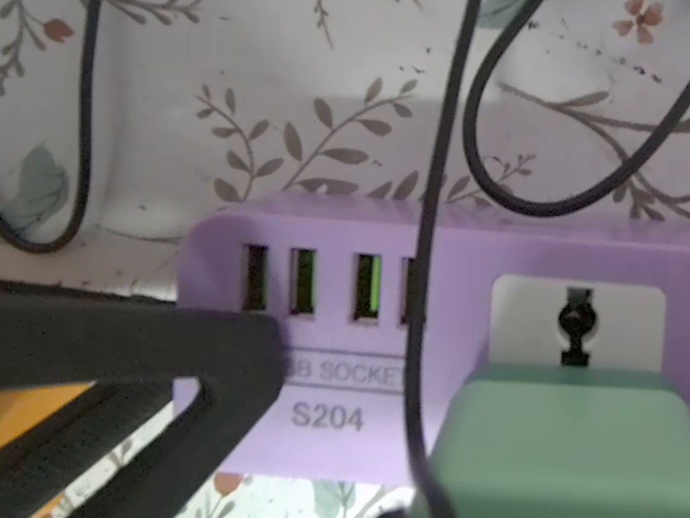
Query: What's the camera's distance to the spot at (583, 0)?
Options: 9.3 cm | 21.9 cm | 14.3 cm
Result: 14.3 cm
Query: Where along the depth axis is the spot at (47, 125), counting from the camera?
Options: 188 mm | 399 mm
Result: 188 mm
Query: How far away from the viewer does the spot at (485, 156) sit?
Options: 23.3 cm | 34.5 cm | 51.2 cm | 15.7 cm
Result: 15.7 cm
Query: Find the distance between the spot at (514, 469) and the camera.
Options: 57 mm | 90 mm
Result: 90 mm
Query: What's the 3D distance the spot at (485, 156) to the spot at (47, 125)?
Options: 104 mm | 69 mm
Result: 104 mm
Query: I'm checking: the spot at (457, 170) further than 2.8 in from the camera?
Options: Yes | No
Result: Yes
